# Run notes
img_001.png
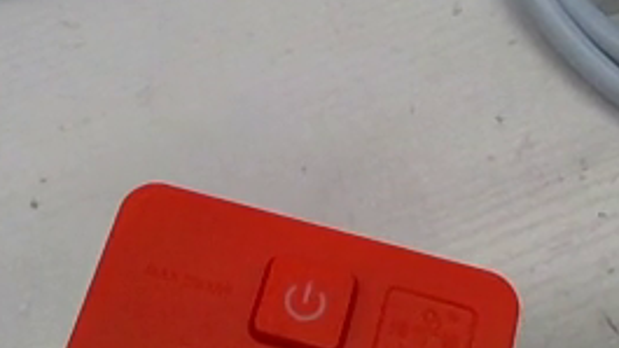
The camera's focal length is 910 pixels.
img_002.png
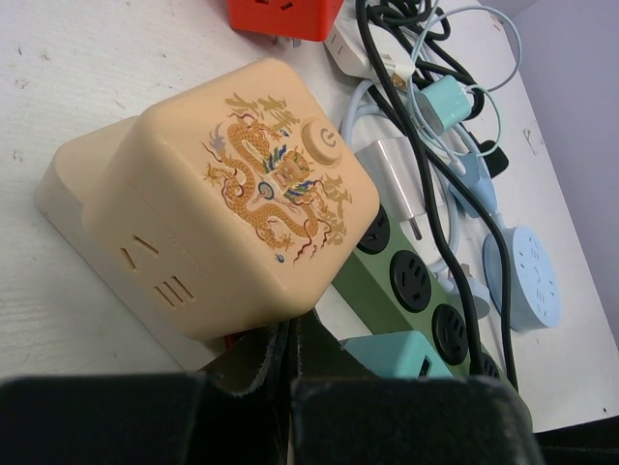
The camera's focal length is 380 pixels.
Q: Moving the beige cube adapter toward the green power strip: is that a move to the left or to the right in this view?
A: Right
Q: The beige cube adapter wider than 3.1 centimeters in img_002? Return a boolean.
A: True
